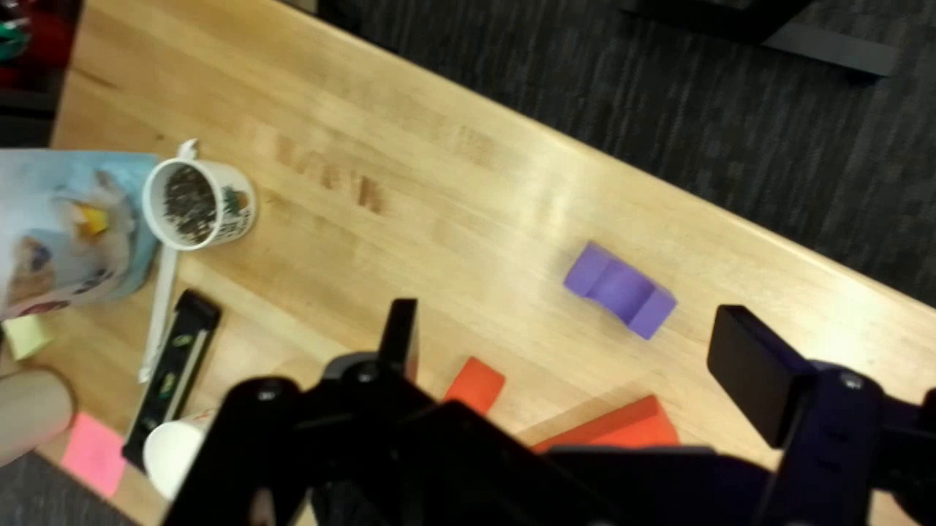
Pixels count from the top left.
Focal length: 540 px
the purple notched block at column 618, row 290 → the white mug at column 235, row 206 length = 33.3 cm
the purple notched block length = 7.7 cm
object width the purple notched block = 3.9 cm
